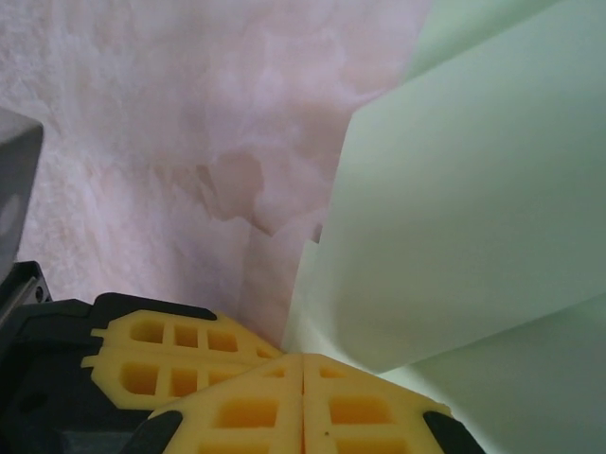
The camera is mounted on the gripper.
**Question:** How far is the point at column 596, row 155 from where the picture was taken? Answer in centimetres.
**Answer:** 6 centimetres

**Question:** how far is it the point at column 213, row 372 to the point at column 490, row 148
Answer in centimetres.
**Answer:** 9 centimetres

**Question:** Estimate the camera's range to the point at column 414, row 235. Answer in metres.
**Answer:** 0.08 metres

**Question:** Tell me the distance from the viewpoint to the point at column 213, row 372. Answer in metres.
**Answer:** 0.11 metres

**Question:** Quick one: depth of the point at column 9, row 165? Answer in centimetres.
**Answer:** 7 centimetres

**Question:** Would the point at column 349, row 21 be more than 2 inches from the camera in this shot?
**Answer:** yes

